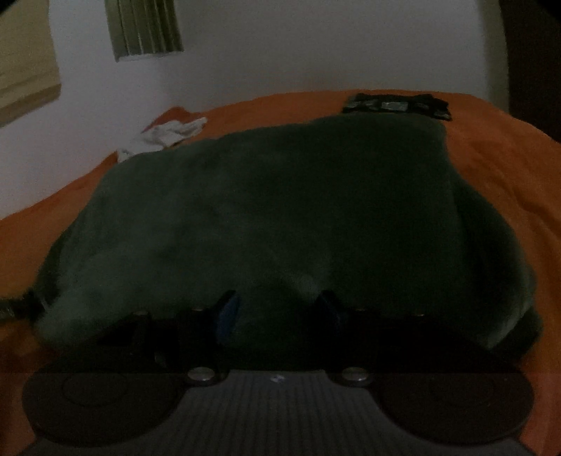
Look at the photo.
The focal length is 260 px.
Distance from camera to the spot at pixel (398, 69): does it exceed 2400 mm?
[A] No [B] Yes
[A] No
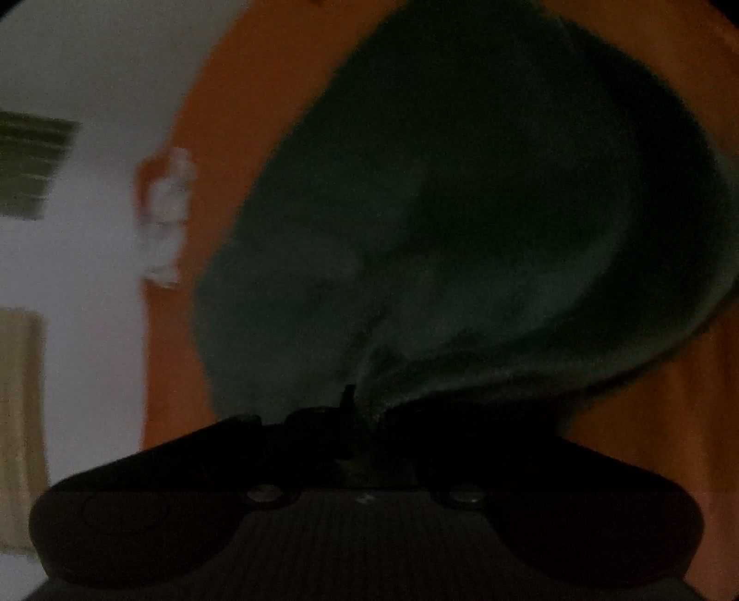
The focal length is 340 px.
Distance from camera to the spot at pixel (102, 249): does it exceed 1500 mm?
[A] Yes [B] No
[B] No
